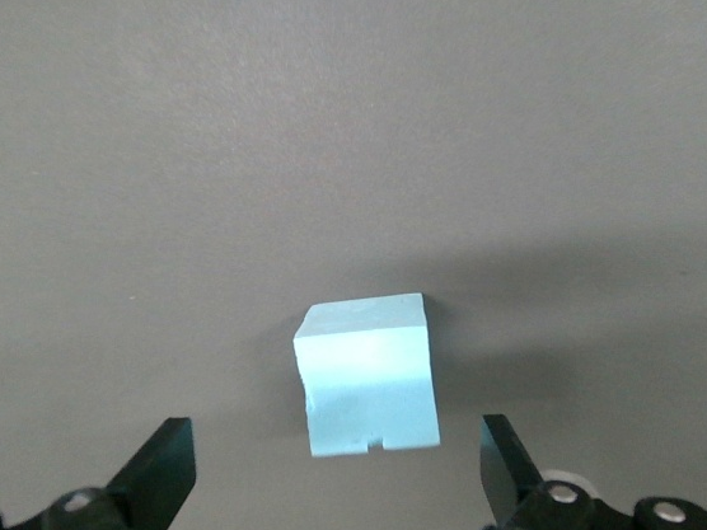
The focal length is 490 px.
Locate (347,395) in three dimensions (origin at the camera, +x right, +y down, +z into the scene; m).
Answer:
(-0.002, 0.057, 0.216)

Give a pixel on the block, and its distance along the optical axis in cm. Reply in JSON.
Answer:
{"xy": [369, 378], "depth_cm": 21.4}

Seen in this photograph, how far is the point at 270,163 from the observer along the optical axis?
269 millimetres

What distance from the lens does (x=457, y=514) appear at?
0.962ft

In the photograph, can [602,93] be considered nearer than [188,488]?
No

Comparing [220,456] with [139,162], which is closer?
[139,162]

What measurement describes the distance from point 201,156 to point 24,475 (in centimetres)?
23.0

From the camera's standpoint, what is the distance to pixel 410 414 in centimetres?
21.5

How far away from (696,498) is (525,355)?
0.441 ft

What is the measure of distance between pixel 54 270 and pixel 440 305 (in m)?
0.223

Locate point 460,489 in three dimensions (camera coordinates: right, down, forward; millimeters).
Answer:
(64, 134, 291)

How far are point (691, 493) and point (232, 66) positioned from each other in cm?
35.5

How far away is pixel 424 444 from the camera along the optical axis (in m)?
0.217

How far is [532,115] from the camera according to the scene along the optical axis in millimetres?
253

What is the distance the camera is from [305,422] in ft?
0.957

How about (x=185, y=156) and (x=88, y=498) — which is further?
(x=185, y=156)

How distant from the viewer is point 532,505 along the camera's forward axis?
0.102 metres

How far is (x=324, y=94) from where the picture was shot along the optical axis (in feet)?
0.853
